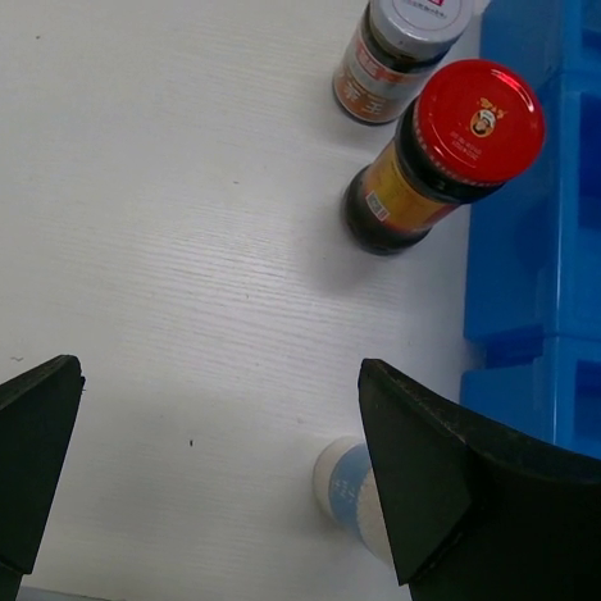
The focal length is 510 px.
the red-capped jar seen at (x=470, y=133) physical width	58 millimeters
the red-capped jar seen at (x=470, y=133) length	136 millimeters
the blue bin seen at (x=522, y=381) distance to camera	283 millimeters
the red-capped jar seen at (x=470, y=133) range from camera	243 millimeters
